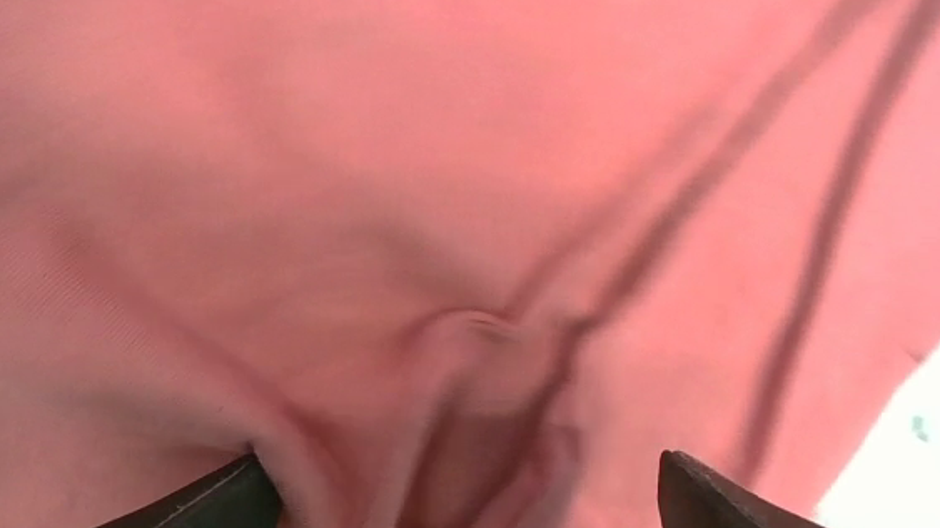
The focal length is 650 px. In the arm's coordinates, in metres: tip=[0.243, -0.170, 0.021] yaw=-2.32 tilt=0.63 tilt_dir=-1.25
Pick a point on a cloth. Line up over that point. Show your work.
Cloth: pixel (454, 234)
Where the gripper would land: (456, 451)
Gap right in the image ~ 0.000 m
Gap up in the image ~ 0.051 m
Image right, in the arm's axes = (cos(yaw), sin(yaw)) = (cos(-2.32), sin(-2.32)) = (-0.681, -0.732)
Image up, in the arm's axes = (-sin(yaw), cos(yaw)) = (0.732, -0.681)
Move = gap right * image right + gap up * image up = 0.000 * (-0.681, -0.732) + 0.051 * (0.732, -0.681) = (0.037, -0.035) m
New position = tip + move = (0.243, -0.170) + (0.037, -0.035) = (0.280, -0.205) m
Length of the move = sqrt(0.037**2 + (-0.035)**2) = 0.051 m
Lined up to begin with (within 0.02 m)? 0.051 >= 0.02, so no
